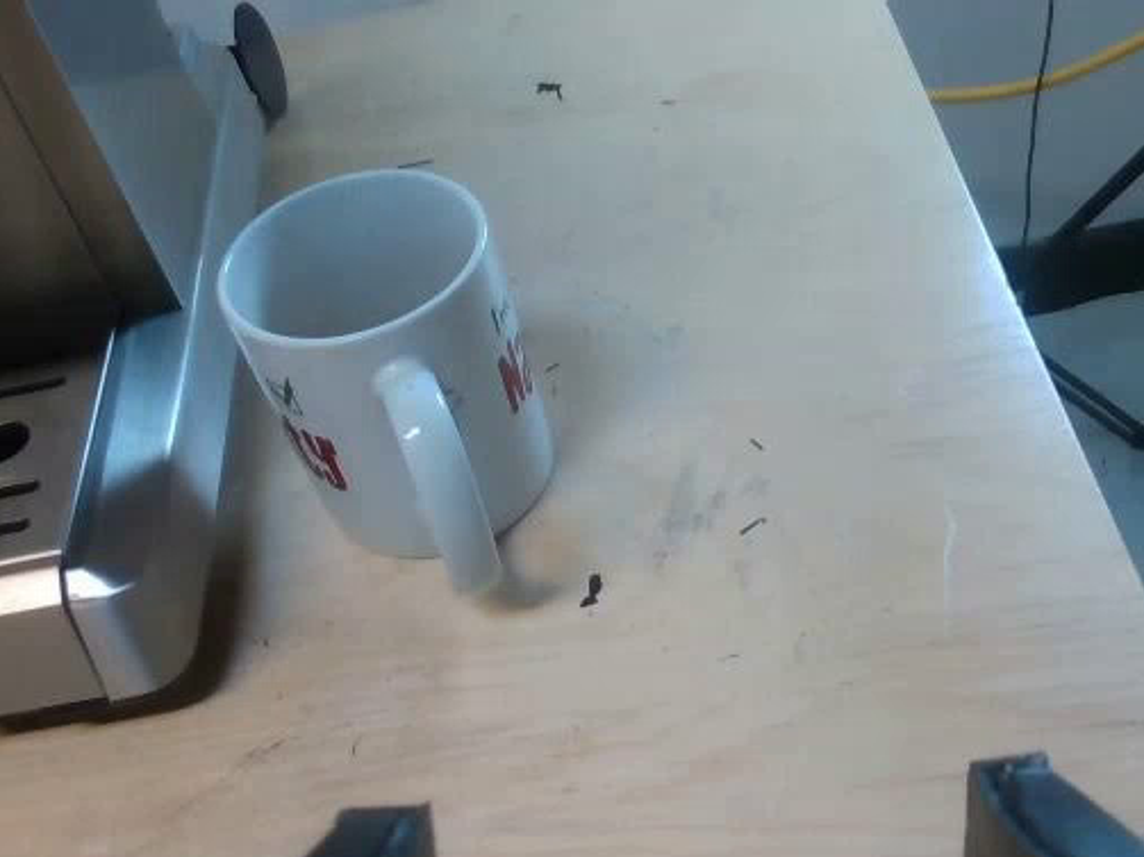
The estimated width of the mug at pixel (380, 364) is 8 centimeters.
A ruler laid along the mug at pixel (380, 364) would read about 14 centimeters.
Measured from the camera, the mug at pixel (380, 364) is 40 centimeters away.
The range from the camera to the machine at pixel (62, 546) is 40 centimeters.
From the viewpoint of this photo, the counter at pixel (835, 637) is 42 centimeters away.
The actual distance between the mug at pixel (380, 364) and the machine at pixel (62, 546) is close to 11 centimeters.
